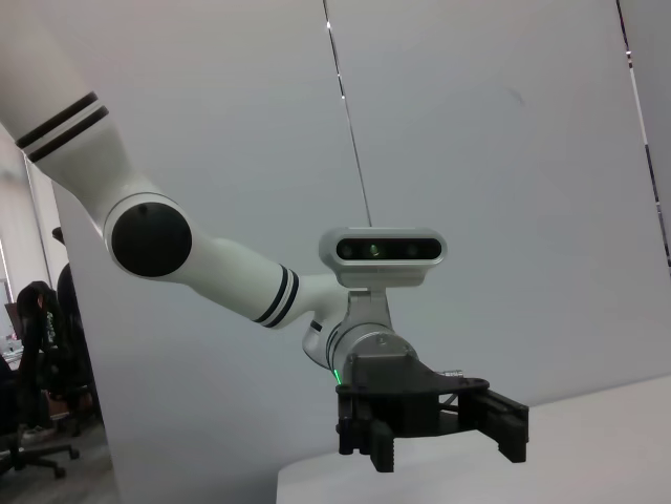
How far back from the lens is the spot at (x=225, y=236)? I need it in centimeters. 90.1 cm.
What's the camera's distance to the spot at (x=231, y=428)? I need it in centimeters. 90.6 cm.
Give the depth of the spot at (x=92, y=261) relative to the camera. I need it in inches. 35.0 in.
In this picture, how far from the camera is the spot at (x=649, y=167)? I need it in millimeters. 951 mm.
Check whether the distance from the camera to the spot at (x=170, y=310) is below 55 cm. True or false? False.
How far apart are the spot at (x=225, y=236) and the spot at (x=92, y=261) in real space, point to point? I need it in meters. 0.185 m.
